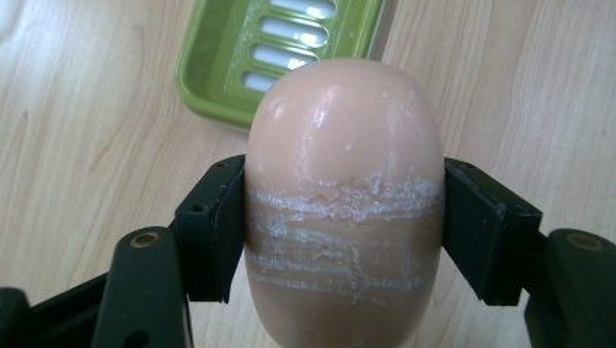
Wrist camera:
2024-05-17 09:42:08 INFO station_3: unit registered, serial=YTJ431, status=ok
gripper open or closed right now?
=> The jaws are closed on the object between them, with its width holding them apart.
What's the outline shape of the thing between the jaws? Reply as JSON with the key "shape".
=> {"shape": "oval"}
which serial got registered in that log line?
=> The registered serial is YTJ431.
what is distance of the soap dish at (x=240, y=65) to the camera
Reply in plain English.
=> Approximately 19.0 centimeters.
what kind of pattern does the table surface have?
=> It has a light wood-grain pattern.
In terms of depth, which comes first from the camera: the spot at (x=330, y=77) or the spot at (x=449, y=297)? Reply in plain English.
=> It looks like the spot at (x=330, y=77) is nearer.
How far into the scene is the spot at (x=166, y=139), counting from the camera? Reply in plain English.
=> 19.9 centimeters, roughly.
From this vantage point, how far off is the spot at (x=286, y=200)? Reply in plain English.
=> Approximately 8.0 centimeters.
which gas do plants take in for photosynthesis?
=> Plants take in carbon dioxide for photosynthesis.
